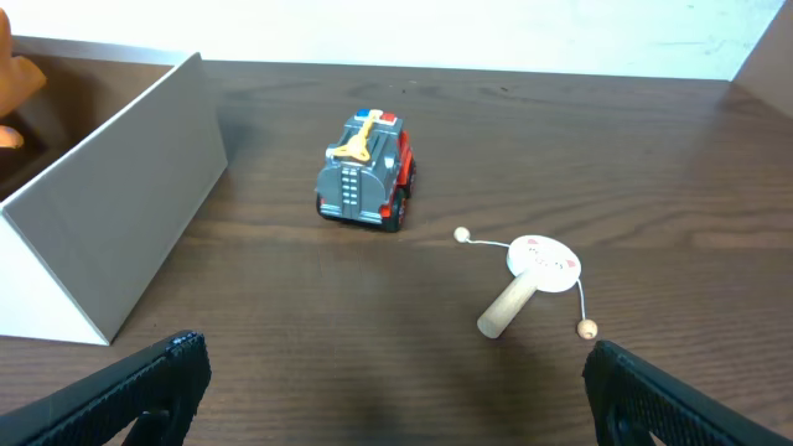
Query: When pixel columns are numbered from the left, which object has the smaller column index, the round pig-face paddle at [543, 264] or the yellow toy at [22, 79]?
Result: The yellow toy.
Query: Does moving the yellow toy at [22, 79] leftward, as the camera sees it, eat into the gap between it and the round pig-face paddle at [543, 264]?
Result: No.
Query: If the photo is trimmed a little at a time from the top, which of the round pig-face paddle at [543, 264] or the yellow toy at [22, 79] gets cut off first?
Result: The yellow toy.
